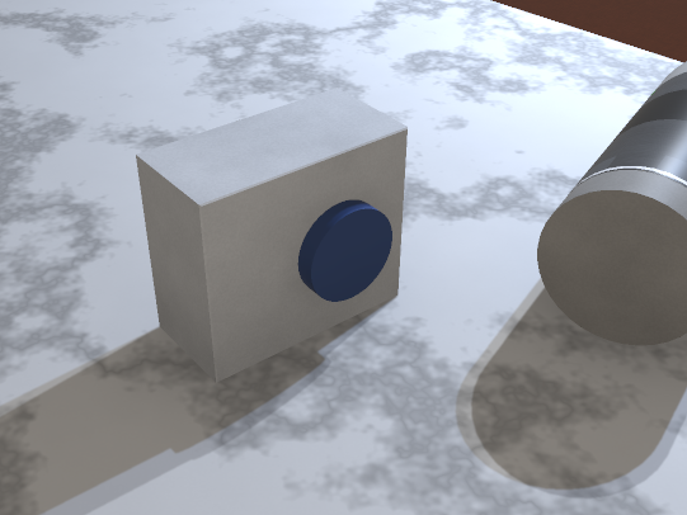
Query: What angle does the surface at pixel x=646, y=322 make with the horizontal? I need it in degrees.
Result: 90
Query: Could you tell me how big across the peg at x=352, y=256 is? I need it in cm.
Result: 3.4
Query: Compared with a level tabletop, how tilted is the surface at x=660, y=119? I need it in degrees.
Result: 21
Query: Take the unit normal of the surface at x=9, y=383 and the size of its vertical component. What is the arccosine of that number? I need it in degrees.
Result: 0
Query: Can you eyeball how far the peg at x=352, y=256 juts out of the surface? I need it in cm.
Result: 0.7
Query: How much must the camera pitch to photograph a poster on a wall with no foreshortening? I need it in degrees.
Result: 35
